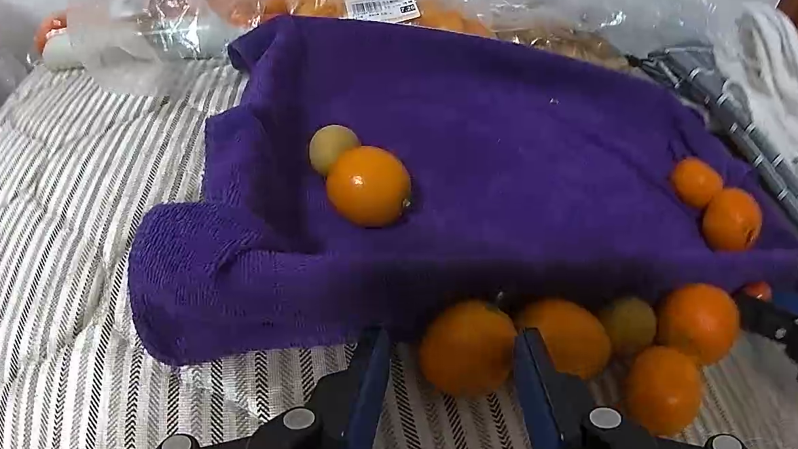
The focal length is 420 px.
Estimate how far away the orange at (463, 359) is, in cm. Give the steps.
Real span ~ 3.0 cm
Endpoints: (447, 394), (490, 307)
Span in the image = sqrt((490 - 447)**2 + (394 - 307)**2) = 97 px
Distance from the camera = focal length * real span / span in the image = 420 * 3.0 / 97 = 13.0 cm
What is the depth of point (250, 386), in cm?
11.8
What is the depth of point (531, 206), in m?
0.210
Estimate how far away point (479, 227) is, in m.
0.190
